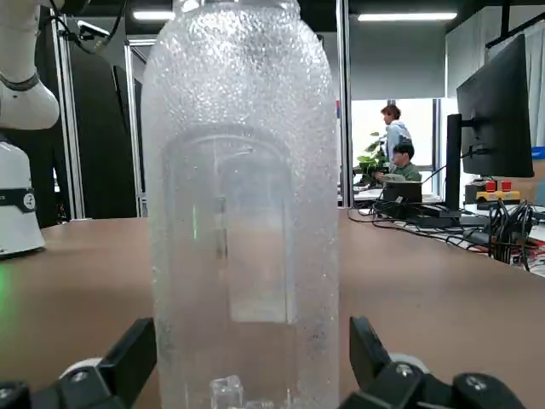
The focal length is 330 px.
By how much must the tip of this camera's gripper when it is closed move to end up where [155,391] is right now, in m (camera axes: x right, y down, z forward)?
(-0.082, 0.088, 0.096)

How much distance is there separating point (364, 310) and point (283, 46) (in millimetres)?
333

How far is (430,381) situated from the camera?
0.316 ft

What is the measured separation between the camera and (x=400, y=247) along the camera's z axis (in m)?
0.696

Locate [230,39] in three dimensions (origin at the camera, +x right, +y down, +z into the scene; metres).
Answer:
(-0.017, -0.064, 0.126)

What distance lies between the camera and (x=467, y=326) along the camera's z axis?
1.103 feet

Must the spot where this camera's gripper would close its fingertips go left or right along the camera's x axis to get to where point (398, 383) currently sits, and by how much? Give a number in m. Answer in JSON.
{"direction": "right", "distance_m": 0.044}

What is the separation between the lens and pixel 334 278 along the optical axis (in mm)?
145

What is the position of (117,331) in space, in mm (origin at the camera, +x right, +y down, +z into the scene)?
(-169, 136, 355)

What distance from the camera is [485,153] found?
0.921 meters

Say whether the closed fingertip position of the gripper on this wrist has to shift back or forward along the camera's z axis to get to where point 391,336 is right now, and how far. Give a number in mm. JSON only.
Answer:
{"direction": "forward", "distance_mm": 167}

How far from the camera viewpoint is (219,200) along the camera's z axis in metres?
0.130

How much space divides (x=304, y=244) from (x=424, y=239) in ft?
2.348

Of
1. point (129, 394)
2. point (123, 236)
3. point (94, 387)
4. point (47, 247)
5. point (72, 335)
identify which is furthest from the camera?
point (123, 236)

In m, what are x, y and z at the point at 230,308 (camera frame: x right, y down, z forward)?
(-0.018, 0.042, 0.135)

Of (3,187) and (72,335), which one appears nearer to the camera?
(72,335)

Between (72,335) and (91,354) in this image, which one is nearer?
(91,354)

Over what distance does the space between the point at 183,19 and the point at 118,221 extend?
1311 mm

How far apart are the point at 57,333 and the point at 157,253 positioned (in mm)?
314

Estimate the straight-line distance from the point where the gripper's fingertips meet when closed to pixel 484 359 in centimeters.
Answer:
23.5

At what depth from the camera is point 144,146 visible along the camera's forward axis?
5.20 inches

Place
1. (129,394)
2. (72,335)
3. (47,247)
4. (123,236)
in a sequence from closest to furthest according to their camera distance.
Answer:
(129,394) → (72,335) → (47,247) → (123,236)

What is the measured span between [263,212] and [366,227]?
0.887 m

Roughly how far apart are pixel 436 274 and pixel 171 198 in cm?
48.8

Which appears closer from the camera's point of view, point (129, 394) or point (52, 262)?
point (129, 394)

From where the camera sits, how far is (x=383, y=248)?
2.274ft

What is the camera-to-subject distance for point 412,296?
42.3cm
